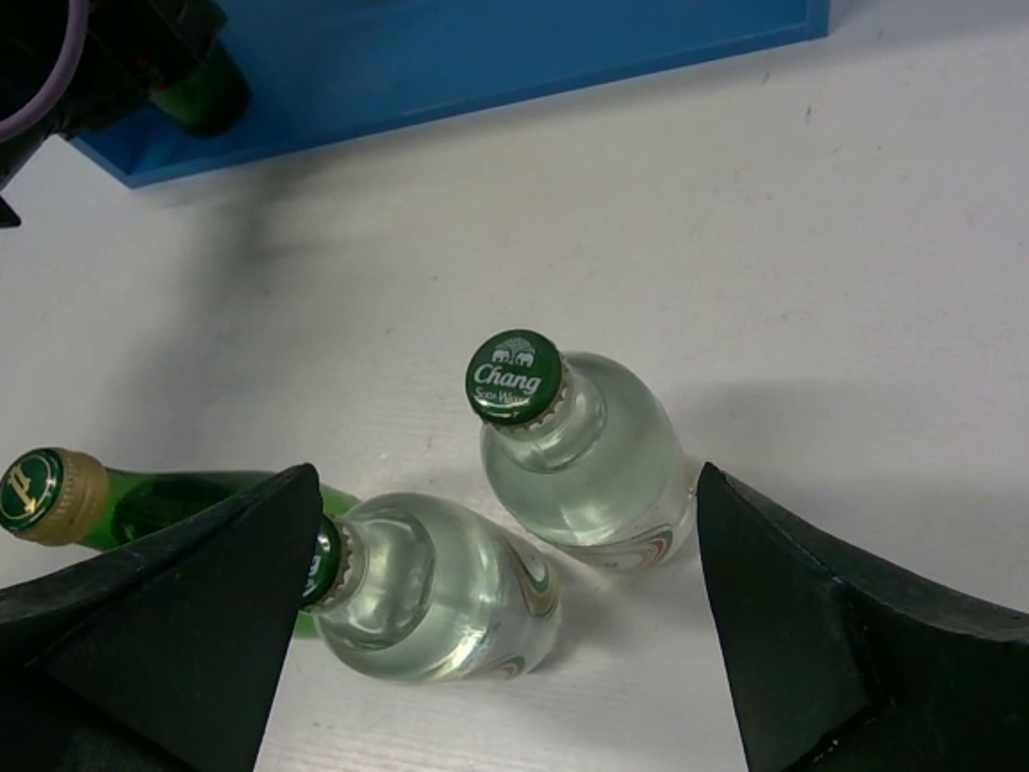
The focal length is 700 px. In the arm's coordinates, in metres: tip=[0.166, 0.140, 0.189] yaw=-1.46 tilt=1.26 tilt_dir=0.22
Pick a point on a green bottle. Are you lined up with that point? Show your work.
Green bottle: pixel (57, 498)
Where the gripper would land, going straight down: (617, 560)
Error right in the image ≈ -0.140 m
Error up in the image ≈ 0.010 m
Image right, in the arm's axes = (cos(yaw), sin(yaw)) = (cos(-1.46), sin(-1.46)) = (0.111, -0.994)
Image up, in the arm's axes = (-sin(yaw), cos(yaw)) = (0.994, 0.111)
Move = error right * image right + error up * image up = -0.140 * (0.111, -0.994) + 0.010 * (0.994, 0.111) = (-0.006, 0.140) m
Target = tip + move = (0.166, 0.140) + (-0.006, 0.140) = (0.160, 0.280) m
Length of the move = sqrt((-0.006)^2 + 0.140^2) = 0.140 m
Lined up (within 0.02 m)? 0.140 >= 0.02, so no
